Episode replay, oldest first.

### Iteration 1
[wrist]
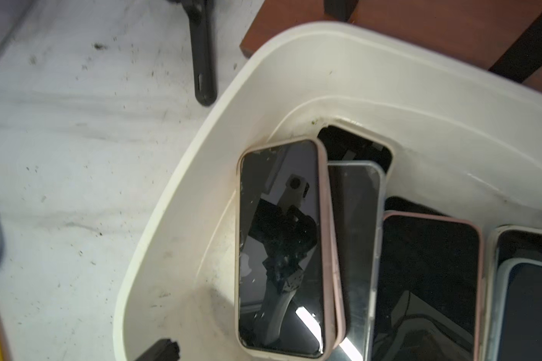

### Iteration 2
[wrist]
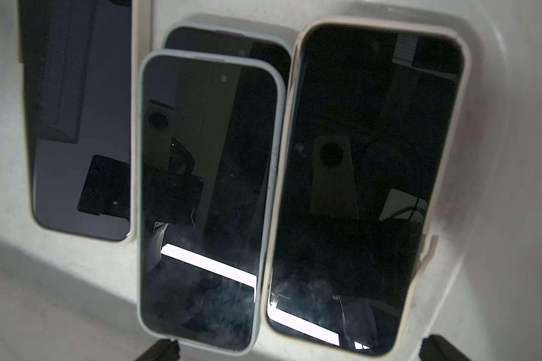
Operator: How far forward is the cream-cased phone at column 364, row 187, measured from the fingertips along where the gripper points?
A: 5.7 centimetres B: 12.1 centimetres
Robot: A
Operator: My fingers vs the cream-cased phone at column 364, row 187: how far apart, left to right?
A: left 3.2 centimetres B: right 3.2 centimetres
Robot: B
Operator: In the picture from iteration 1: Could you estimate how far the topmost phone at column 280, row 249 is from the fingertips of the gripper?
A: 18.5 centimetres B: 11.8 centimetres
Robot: B
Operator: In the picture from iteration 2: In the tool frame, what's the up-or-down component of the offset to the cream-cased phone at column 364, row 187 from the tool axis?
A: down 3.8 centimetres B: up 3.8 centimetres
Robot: B
